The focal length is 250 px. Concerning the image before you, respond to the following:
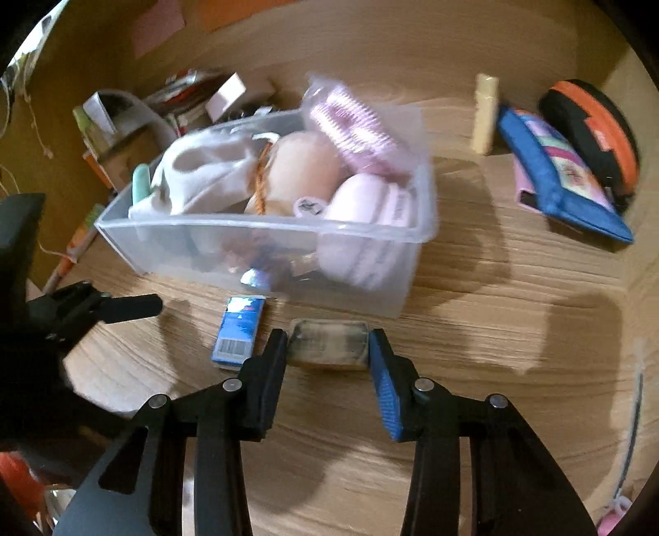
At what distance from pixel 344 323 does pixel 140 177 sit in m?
0.167

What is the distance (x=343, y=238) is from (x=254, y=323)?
85mm

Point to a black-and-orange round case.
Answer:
[593,132]

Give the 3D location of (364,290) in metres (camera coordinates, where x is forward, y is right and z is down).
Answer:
(0.131, 0.020, 0.008)

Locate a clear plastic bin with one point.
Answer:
(264, 252)

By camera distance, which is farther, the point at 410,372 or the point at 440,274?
the point at 440,274

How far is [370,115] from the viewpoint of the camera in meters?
0.112

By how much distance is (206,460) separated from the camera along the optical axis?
45 mm

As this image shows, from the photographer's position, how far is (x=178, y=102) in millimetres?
232

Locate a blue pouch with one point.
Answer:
[564, 182]

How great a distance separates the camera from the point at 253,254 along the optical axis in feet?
0.423

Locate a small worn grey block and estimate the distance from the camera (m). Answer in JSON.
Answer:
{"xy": [328, 342], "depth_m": 0.121}

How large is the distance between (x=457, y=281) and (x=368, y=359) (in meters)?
0.085

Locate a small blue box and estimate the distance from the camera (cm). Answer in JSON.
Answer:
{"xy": [239, 330], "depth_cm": 15.1}

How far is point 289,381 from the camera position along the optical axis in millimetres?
134

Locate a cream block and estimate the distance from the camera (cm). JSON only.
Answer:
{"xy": [486, 116], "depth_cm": 20.0}

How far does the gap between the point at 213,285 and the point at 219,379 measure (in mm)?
77

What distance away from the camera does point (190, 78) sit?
232 mm

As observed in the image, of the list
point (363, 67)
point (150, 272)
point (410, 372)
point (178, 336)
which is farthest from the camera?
point (363, 67)

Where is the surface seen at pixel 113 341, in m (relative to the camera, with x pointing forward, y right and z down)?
(0.170, -0.197, 0.062)

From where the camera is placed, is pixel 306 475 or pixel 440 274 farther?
pixel 440 274

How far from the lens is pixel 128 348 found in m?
0.163

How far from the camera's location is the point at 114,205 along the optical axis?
0.168 meters
